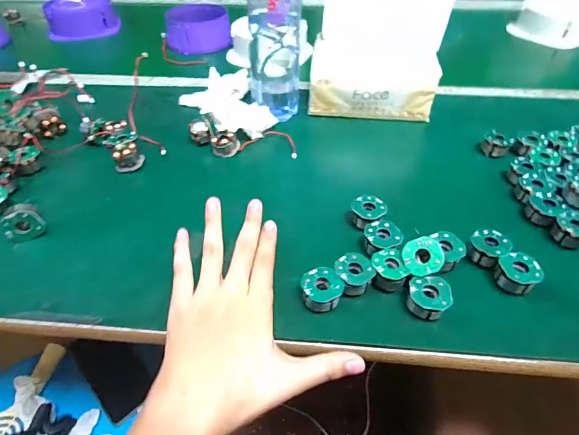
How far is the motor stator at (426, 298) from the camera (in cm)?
29.0
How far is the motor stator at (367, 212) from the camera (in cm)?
35.1
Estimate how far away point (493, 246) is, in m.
0.312
